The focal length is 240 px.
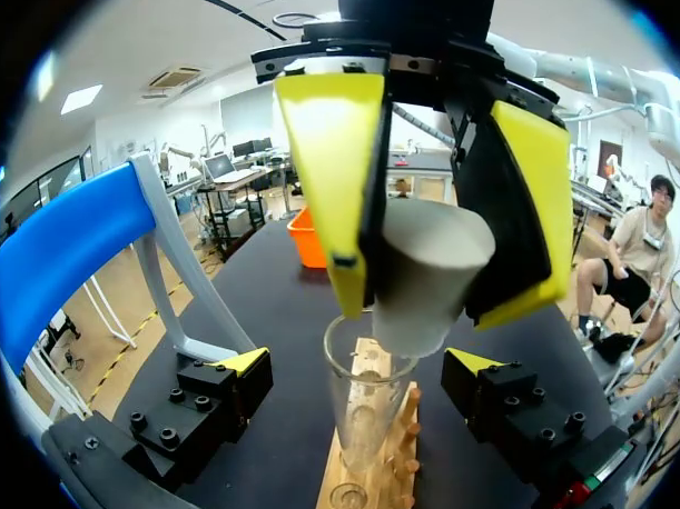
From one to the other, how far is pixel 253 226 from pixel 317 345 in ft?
8.190

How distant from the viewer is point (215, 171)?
1.842m

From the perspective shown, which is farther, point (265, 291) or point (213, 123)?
point (213, 123)

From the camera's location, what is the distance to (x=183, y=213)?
4.038 metres

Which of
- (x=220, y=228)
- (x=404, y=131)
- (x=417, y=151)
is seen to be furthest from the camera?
(x=404, y=131)

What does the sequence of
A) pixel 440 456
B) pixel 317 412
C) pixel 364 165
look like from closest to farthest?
pixel 364 165, pixel 440 456, pixel 317 412

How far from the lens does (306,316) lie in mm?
347

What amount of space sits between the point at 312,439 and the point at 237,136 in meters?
6.374

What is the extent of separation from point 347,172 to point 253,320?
0.330 metres

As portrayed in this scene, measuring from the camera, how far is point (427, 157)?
2.136 metres

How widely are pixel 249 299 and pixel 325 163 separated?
0.366m

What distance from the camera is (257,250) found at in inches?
21.46

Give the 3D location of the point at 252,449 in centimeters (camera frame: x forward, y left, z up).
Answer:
(16.7, 9.5, -19.7)

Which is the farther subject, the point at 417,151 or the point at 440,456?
the point at 417,151

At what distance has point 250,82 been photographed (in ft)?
12.670

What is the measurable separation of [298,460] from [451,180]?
188.1cm

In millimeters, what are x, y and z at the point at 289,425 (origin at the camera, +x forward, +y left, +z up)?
(197, 56, -178)

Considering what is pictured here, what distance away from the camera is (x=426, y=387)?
0.223m

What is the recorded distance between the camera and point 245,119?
15.757 feet

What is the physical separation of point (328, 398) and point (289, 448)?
0.245 feet

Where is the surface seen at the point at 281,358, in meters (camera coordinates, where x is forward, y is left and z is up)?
(0.278, 0.078, -0.133)

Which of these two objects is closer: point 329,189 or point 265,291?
point 329,189

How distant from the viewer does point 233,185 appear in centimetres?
170.4
